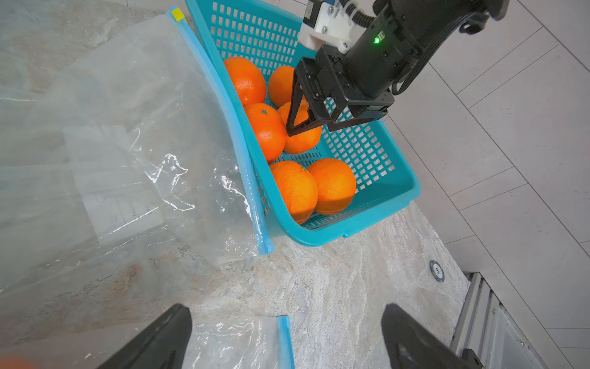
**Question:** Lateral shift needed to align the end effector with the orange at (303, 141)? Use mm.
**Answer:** 20 millimetres right

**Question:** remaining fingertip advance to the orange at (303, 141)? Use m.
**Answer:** around 0.232 metres

